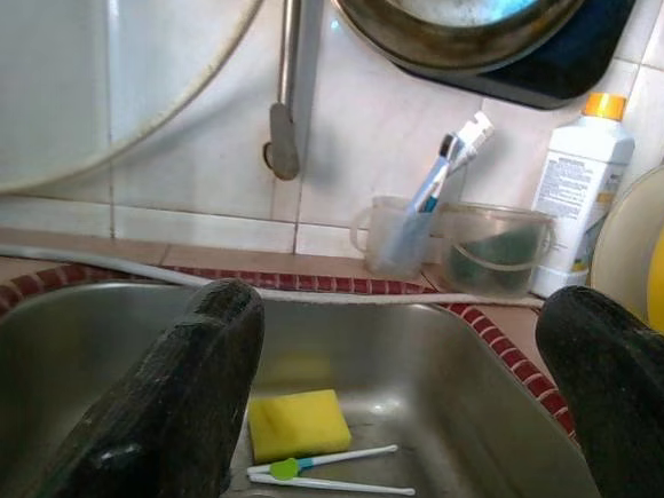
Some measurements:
- the yellow sponge width (real): 64 millimetres.
- physical length of the yellow sponge: 95 millimetres.
